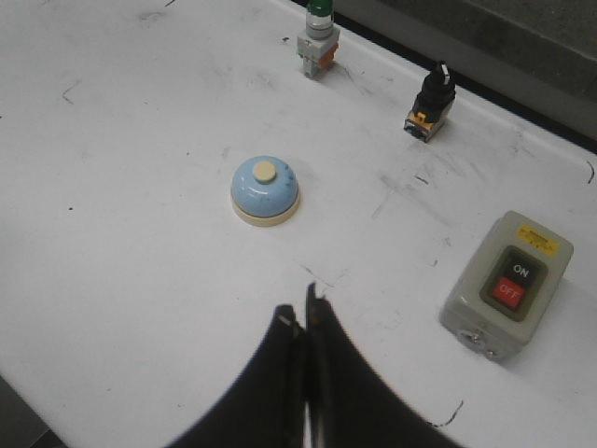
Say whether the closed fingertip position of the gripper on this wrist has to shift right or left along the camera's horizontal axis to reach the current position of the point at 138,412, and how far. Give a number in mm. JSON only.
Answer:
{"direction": "left", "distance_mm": 114}

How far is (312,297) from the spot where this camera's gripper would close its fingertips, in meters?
0.260

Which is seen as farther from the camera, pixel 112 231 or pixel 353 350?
pixel 112 231

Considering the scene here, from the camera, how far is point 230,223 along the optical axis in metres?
0.406

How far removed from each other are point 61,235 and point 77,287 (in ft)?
0.177

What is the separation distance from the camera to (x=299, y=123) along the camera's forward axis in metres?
0.467

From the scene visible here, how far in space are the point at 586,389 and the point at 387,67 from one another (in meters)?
0.353

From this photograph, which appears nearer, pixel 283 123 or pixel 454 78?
pixel 283 123

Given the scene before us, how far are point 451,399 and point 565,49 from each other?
30.3 cm

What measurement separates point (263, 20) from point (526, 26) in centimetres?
28.7

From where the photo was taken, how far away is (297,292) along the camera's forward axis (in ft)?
1.230

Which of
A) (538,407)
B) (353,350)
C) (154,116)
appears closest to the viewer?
(353,350)

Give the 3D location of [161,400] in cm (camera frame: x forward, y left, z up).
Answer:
(33.1, 9.6, -13.4)

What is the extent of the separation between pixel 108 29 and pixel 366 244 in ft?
1.266

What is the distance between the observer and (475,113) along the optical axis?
47.7cm

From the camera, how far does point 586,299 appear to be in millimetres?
377

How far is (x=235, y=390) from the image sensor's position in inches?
2.98

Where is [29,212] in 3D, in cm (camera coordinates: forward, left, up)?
(40.7, 23.4, 0.1)

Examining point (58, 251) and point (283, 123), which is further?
point (283, 123)

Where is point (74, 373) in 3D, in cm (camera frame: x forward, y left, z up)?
(33.8, 16.1, -11.7)

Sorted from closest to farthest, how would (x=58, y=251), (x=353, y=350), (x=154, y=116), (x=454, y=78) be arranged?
(x=353, y=350) → (x=58, y=251) → (x=154, y=116) → (x=454, y=78)

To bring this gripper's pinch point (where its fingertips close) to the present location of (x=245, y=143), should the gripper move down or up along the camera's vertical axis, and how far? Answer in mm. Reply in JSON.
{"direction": "up", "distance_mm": 101}

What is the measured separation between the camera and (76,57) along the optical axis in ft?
1.658

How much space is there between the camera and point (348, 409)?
0.227 feet

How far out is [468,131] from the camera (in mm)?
465

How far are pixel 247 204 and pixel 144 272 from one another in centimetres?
10.1

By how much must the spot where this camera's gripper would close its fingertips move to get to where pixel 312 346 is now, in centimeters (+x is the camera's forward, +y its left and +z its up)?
(-2.6, 0.0, 0.6)
